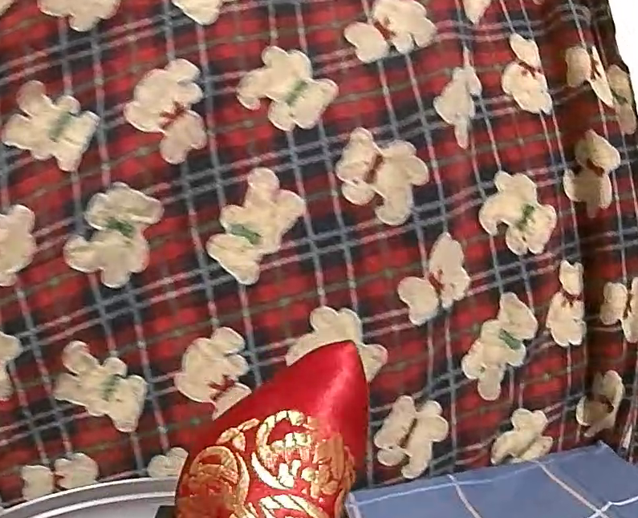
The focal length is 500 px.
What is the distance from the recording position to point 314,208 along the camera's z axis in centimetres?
37.5

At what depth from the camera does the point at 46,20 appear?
31.4cm

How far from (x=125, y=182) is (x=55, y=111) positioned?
0.083m

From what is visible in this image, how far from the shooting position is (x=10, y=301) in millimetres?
319

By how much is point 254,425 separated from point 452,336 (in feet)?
1.055

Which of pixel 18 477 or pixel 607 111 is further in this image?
pixel 607 111

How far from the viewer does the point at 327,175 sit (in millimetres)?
376

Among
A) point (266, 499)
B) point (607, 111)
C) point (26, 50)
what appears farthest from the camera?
point (607, 111)

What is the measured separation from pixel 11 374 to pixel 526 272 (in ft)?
1.421

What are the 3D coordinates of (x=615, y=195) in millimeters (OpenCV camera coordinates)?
(268, -75, 391)

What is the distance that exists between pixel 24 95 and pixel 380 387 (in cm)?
36.2

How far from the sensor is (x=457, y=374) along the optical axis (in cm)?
39.7

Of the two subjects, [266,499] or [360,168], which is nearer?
[266,499]

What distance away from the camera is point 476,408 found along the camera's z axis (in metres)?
0.401

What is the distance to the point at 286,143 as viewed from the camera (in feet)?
1.226

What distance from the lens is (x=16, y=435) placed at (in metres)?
0.324

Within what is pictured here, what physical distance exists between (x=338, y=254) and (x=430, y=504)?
209 millimetres

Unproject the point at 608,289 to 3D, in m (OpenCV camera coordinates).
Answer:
(0.267, 0.010, 0.401)

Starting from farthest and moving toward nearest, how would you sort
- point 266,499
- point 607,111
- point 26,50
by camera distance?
point 607,111
point 26,50
point 266,499

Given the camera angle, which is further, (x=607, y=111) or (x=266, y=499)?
(x=607, y=111)

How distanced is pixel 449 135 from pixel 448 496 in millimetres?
289

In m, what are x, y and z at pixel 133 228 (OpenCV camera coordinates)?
(-0.133, -0.026, 0.345)

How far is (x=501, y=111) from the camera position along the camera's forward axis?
0.410 m
